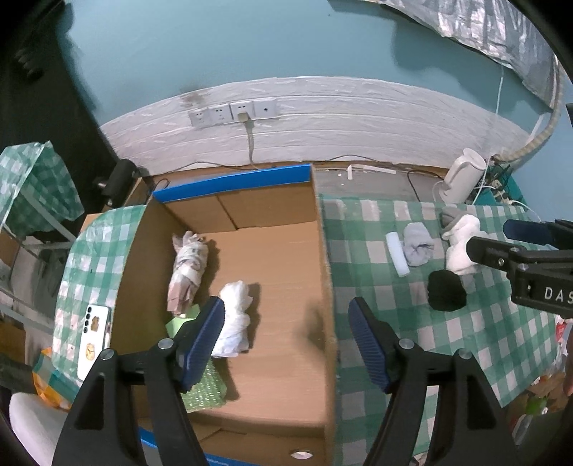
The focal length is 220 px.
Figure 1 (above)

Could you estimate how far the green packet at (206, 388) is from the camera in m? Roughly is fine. 0.20 m
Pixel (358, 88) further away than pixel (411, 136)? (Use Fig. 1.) No
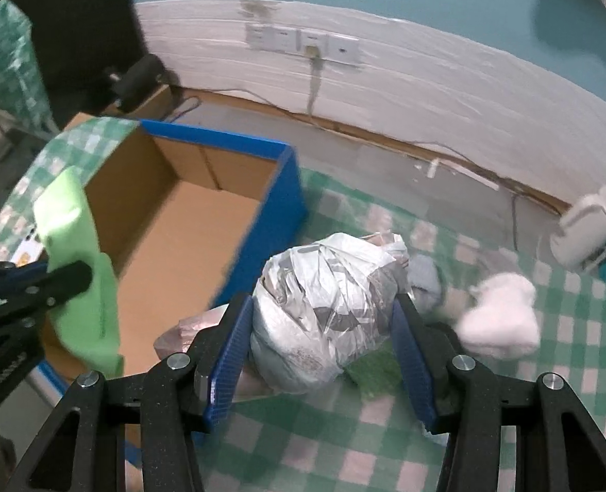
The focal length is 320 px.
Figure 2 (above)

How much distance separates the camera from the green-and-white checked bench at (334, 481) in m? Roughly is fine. 0.25 m
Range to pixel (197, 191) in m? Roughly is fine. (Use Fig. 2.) 0.41 m
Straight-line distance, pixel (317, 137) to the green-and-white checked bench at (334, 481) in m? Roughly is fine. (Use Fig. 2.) 0.90 m
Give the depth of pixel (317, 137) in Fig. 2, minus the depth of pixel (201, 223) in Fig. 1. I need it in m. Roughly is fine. 0.63 m
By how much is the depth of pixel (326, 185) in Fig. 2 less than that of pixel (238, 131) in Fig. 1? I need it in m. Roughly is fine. 0.37 m
